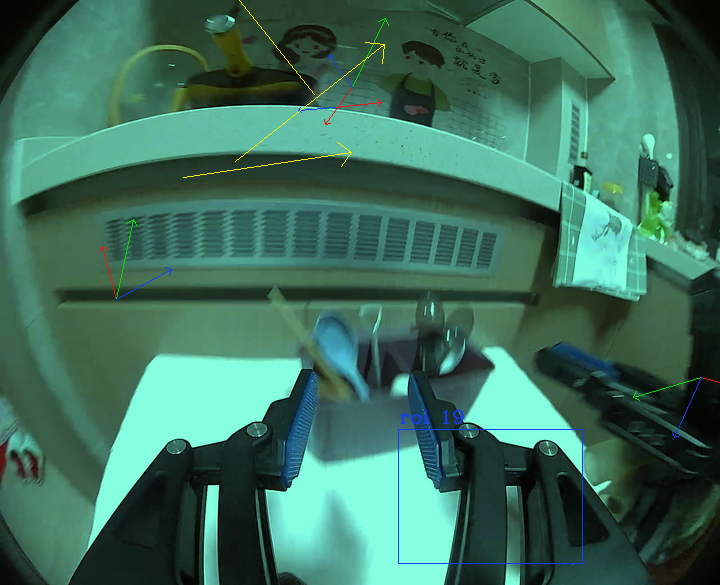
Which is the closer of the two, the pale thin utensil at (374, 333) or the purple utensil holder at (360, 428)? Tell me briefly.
The purple utensil holder, it seems.
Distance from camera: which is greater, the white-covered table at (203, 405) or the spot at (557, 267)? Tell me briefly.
Farther: the spot at (557, 267)
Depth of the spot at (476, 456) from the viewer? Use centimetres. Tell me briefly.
It's about 6.5cm away.
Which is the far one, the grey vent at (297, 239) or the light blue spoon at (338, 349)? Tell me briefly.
the grey vent
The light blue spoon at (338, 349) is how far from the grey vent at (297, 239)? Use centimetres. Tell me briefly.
Best guess: 14.1cm.
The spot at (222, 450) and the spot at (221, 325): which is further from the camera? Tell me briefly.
The spot at (221, 325) lies farther out.
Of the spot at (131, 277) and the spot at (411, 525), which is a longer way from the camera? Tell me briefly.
The spot at (131, 277), by depth.
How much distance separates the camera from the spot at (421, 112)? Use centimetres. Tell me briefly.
It's 75.9cm away.
